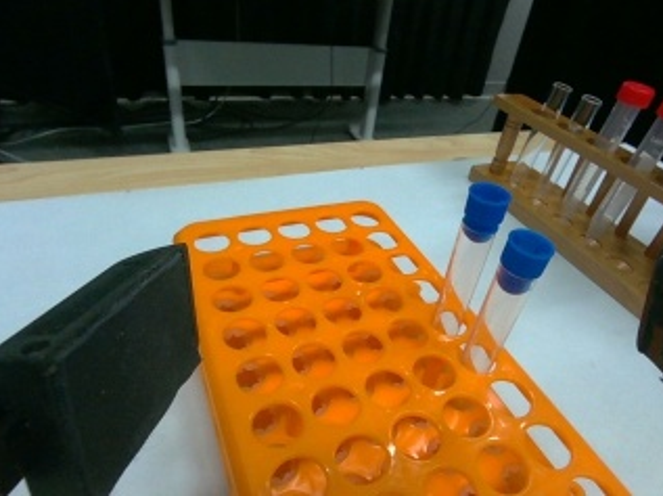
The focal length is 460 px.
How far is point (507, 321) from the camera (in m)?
0.17
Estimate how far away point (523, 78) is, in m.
1.49
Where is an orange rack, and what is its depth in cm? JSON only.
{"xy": [354, 411], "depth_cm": 17.2}
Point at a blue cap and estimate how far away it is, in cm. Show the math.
Pixel: (490, 197)
Edges: (474, 240), (493, 184)
Apparent size = √((493 - 474)² + (240 - 184)²) = 59 px
Actual size ≈ 2.3 cm
Depth = focal length · actual size / apparent size = 460 · 2.3 / 59 = 17.9 cm
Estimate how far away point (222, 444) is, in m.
0.16
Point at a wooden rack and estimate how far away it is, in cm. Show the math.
Pixel: (615, 260)
Edges: (593, 279), (648, 175)
Apparent size = √((648 - 593)² + (279 - 175)²) = 118 px
Actual size ≈ 8.5 cm
Depth = focal length · actual size / apparent size = 460 · 8.5 / 118 = 33.1 cm
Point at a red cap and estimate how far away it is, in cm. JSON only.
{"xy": [634, 93], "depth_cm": 30.3}
